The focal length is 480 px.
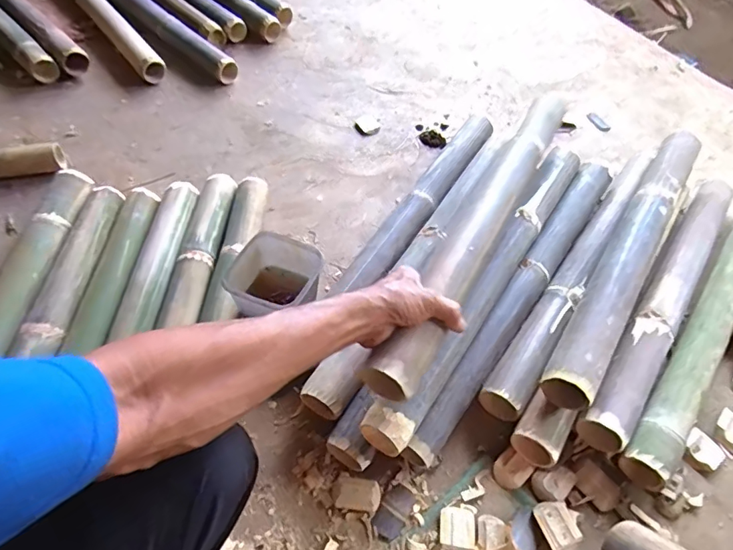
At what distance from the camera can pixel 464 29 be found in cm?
129.7

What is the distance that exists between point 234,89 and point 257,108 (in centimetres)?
8.4

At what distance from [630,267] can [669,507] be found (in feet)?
1.050

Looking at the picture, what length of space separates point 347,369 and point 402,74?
0.823 meters

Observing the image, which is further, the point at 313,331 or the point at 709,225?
the point at 709,225

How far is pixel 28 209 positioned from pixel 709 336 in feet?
3.681

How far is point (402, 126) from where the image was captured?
3.454ft

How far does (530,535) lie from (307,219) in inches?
23.25

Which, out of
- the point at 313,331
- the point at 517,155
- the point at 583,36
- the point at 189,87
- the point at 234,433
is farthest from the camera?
the point at 583,36

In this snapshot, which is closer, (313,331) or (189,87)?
(313,331)

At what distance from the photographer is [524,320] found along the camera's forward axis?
72.8 centimetres

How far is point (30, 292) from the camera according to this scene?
703mm

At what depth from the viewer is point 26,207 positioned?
33.13 inches

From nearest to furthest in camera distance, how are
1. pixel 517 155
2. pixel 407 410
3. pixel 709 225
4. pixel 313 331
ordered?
pixel 313 331 < pixel 407 410 < pixel 517 155 < pixel 709 225

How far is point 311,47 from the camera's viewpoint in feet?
3.989

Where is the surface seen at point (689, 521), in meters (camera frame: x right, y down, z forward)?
(0.413, 0.315, 0.615)

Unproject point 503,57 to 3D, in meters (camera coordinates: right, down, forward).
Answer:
(0.351, -0.554, 1.229)

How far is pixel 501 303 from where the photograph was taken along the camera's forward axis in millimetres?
722

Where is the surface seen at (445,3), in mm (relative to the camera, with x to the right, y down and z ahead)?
(227, -776, 1378)

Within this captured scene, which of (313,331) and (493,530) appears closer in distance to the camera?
(313,331)

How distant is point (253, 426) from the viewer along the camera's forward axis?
66.0 centimetres

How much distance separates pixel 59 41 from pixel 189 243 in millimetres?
663

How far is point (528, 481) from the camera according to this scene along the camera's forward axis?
0.631 metres
